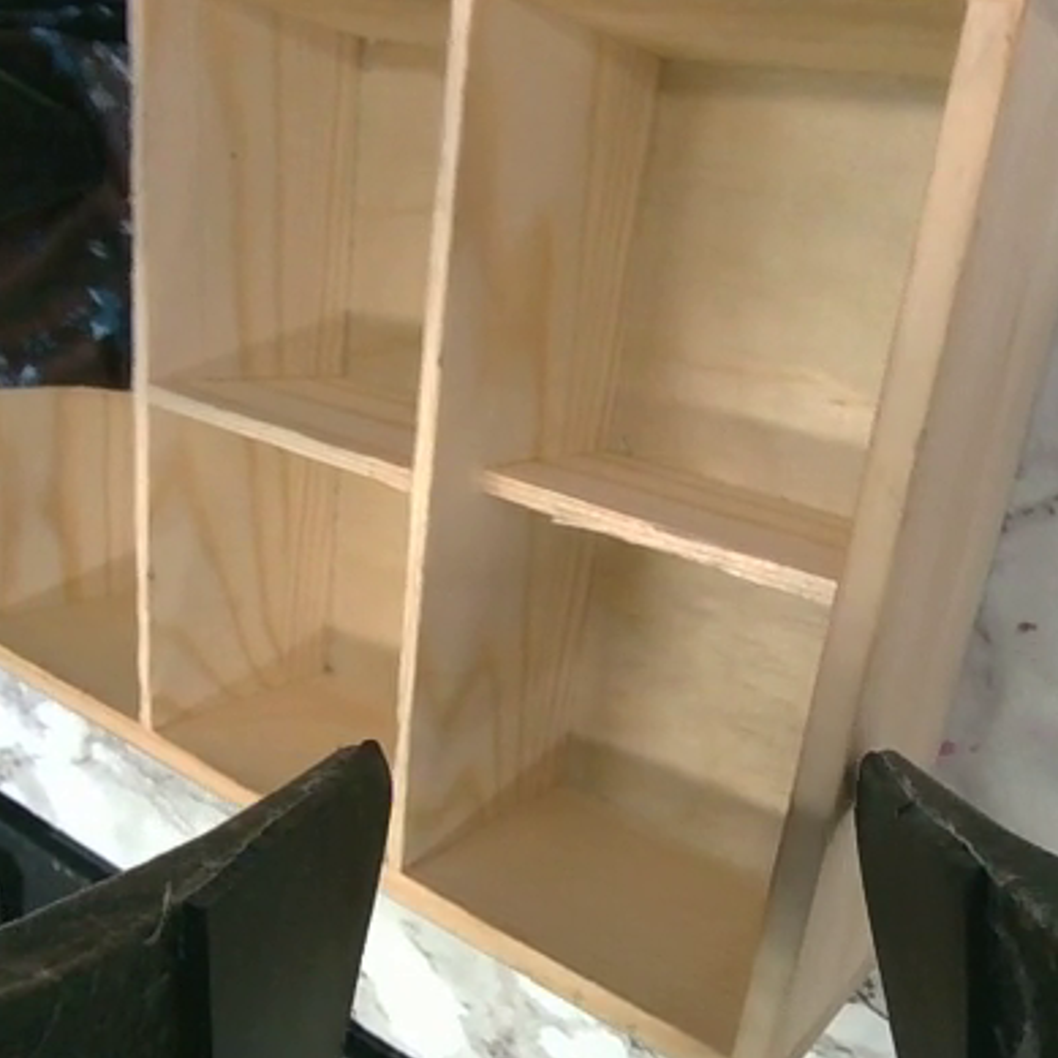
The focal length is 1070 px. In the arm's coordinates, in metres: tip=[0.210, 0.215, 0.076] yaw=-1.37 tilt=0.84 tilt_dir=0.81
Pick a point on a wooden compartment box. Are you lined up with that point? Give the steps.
Wooden compartment box: pixel (599, 322)
Where the gripper would land if it went straight down: (813, 677)
Offset right in the image ≈ -0.038 m
Offset up in the image ≈ 0.066 m
Image right, in the arm's axes = (cos(yaw), sin(yaw)) = (cos(-1.37), sin(-1.37)) = (0.199, -0.980)
Image up, in the arm's axes = (-sin(yaw), cos(yaw)) = (0.980, 0.199)
Move = offset right × image right + offset up × image up = -0.038 × (0.199, -0.980) + 0.066 × (0.980, 0.199) = (0.057, 0.050) m
Goal = tip + move = (0.210, 0.215) + (0.057, 0.050) = (0.267, 0.265) m
Length of the move = √(0.057² + 0.050²) = 0.076 m
Lined up (within 0.02 m)? 0.076 ≥ 0.02, so no
